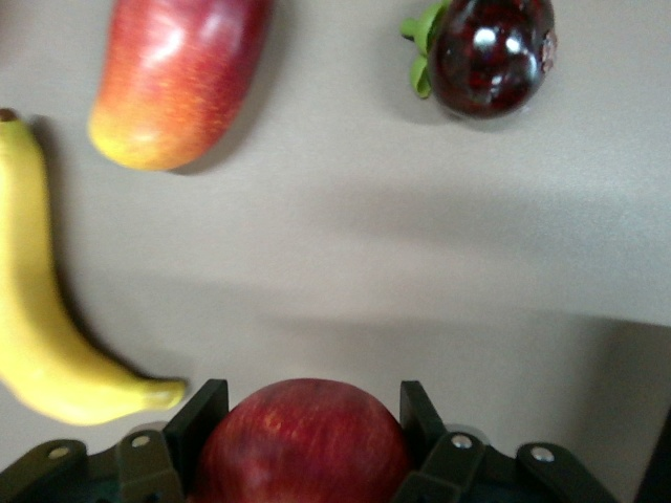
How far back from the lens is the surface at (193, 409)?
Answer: Estimated at 5.1 inches.
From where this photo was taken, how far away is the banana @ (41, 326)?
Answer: Maybe 9.0 inches.
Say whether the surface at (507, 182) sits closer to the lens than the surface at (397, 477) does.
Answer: No
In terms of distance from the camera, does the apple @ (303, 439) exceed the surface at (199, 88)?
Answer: No
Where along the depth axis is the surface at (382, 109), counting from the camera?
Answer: It's roughly 8.8 inches from the lens.
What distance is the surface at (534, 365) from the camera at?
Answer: The depth is 9.8 inches.
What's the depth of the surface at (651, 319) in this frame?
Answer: About 9.5 inches from the camera.
